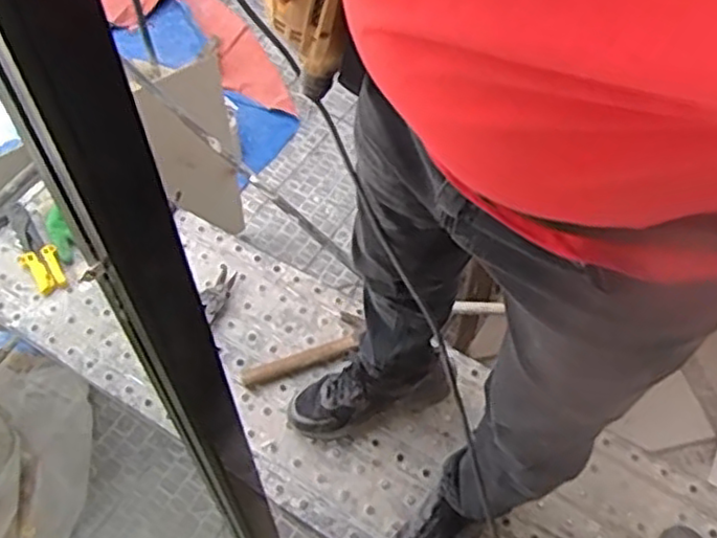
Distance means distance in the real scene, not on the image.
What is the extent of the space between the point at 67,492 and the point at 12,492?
15.2cm

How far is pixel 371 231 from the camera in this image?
791 mm

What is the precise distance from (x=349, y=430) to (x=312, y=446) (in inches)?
2.80

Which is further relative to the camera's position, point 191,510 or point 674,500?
point 191,510

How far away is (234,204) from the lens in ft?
8.96

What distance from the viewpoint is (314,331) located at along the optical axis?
1.43 meters

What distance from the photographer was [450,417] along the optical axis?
1.29 m

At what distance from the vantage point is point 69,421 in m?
2.16

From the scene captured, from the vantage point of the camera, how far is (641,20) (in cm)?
22.3

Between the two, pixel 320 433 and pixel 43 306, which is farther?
pixel 43 306

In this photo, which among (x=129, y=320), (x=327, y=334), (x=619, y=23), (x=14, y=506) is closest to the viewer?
(x=619, y=23)

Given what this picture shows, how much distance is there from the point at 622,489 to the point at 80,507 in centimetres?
155.8

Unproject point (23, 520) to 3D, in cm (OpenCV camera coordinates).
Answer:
(-95.2, 71.6, 200.2)

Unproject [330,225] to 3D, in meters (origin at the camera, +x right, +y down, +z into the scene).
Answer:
(-0.112, -0.171, 2.830)

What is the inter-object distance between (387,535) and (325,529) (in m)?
0.11

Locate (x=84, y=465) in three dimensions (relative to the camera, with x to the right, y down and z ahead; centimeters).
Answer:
(-82.7, 59.2, 213.2)

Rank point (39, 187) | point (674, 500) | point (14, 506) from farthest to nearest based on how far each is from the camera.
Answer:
1. point (14, 506)
2. point (39, 187)
3. point (674, 500)

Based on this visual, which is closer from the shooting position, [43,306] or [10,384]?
[43,306]

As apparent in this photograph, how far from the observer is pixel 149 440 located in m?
2.20

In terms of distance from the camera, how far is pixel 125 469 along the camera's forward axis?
2174 mm

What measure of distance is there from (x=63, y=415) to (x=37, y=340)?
2.668ft

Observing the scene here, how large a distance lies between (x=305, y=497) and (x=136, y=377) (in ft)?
1.29

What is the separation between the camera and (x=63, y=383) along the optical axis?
7.227ft
